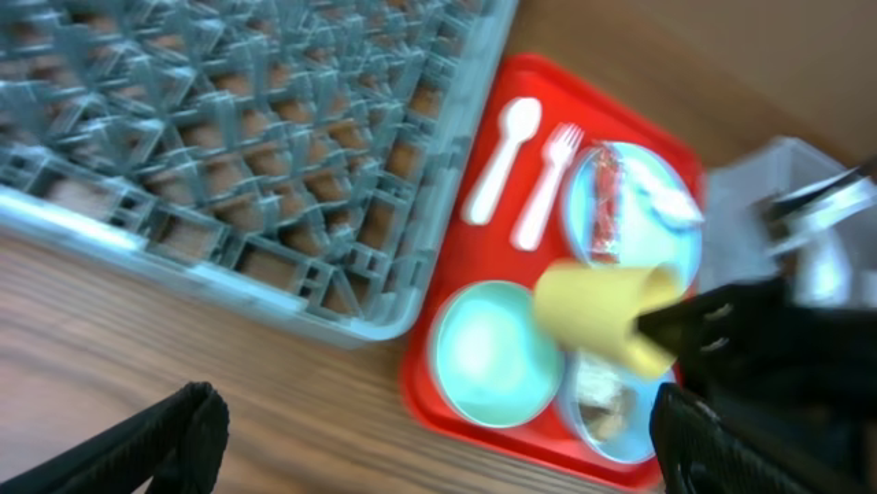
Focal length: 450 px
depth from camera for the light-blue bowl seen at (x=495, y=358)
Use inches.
16.3
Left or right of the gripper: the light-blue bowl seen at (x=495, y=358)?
right
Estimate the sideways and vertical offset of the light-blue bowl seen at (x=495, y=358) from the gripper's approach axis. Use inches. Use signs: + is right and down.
[2.0, 8.0]
